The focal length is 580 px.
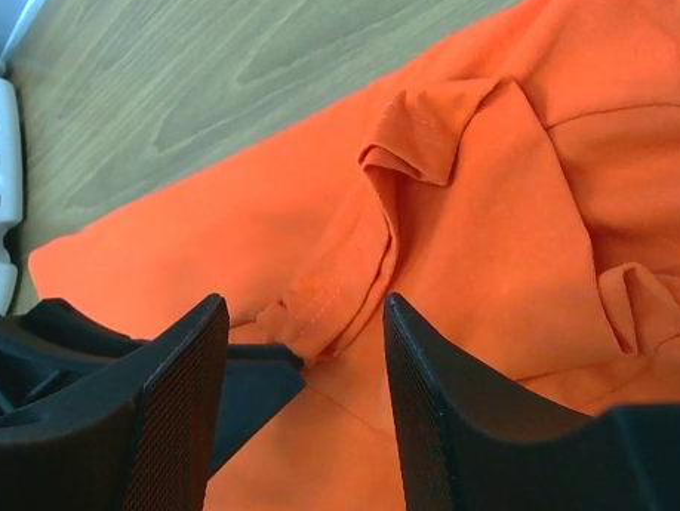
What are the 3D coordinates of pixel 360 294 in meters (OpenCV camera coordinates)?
(0.008, 0.015, 0.238)

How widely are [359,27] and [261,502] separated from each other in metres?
0.238

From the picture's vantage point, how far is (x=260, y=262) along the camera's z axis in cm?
30.5

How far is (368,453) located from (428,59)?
0.523 feet

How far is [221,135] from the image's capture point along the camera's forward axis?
0.347 meters

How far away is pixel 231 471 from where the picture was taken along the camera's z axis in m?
0.319

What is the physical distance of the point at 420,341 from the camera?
11.1cm

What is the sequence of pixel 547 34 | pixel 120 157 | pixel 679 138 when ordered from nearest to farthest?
pixel 679 138 → pixel 547 34 → pixel 120 157

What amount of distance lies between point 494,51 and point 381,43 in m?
0.066

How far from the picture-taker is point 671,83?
15.9 centimetres

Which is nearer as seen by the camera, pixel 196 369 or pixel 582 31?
pixel 196 369

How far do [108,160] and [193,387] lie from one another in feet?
1.327

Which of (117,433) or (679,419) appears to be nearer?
(679,419)

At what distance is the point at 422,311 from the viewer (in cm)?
21.0

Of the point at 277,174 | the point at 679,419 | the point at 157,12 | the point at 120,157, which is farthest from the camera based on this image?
the point at 120,157

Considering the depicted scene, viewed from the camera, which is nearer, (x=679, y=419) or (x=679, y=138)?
(x=679, y=419)

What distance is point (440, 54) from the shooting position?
21.6 cm

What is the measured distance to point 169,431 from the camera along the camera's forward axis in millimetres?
96

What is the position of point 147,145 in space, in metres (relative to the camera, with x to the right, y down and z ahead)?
(-0.141, -0.080, 0.418)

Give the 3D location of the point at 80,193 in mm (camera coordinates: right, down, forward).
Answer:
(-234, -56, 515)

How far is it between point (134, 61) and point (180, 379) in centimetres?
39.7

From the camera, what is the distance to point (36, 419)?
0.241ft

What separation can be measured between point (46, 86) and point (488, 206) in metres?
0.556
